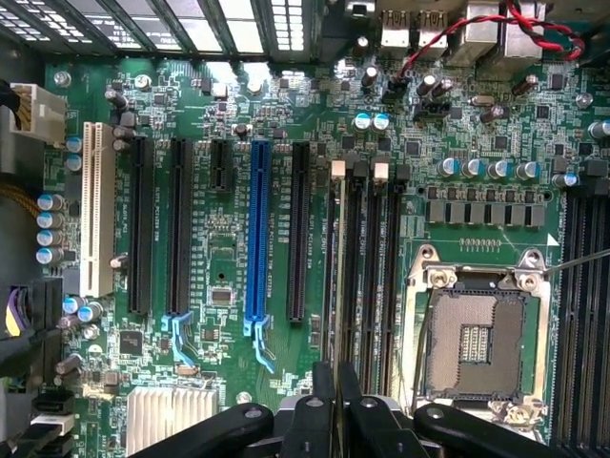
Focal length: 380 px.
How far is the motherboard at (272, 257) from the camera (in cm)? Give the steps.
Real size: about 27.1 cm
Edges: (38, 257), (561, 257)
Apparent size = 561 - 38 = 523 px
Distance from the camera = focal length * real size / apparent size = 380 * 27.1 / 523 = 19.7 cm
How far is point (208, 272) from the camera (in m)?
0.198
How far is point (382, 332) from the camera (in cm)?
19.6
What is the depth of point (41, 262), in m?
0.188
